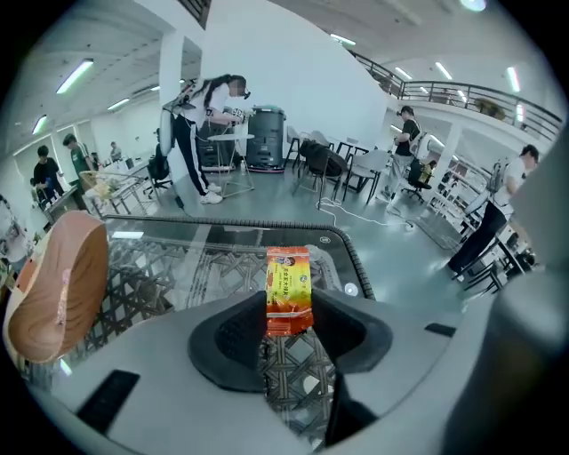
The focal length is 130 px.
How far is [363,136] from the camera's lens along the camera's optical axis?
2.567 meters

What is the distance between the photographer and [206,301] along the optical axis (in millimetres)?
144

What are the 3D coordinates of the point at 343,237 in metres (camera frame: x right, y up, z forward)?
(0.106, -0.020, 0.237)

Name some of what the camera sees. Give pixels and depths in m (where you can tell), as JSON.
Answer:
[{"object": "orange-and-yellow snack packet", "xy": [288, 275]}, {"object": "table", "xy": [233, 137], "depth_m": 1.166}, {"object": "bowl", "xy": [63, 284]}]

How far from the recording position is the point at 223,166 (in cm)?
207.1

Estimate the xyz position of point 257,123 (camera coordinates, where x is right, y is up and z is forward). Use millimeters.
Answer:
(-441, 1585, 1726)

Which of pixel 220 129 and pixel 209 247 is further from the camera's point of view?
pixel 220 129

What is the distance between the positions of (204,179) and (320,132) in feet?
8.111

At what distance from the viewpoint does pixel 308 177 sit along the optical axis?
223.9cm

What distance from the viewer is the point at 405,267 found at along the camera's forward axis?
42.50 inches

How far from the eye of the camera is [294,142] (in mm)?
2040

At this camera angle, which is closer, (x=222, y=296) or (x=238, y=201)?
(x=222, y=296)

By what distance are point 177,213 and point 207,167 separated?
119.1 centimetres

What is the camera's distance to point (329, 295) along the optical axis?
3.31 inches

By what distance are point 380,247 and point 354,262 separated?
4.519ft

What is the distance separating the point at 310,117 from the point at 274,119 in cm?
102.4

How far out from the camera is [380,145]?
107.19 inches

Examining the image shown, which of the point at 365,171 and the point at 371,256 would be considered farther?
the point at 365,171
